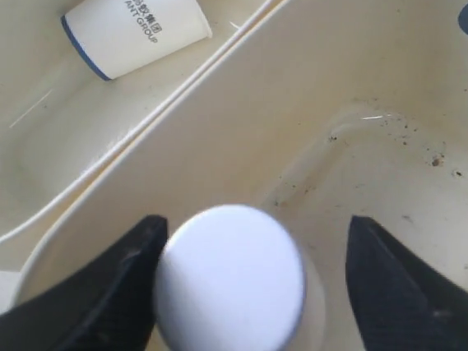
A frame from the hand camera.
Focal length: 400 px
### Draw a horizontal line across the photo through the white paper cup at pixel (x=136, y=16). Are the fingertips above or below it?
below

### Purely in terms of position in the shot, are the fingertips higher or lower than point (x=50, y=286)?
higher

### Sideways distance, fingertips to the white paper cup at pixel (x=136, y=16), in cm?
left 8

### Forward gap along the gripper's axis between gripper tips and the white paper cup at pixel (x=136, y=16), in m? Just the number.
0.18

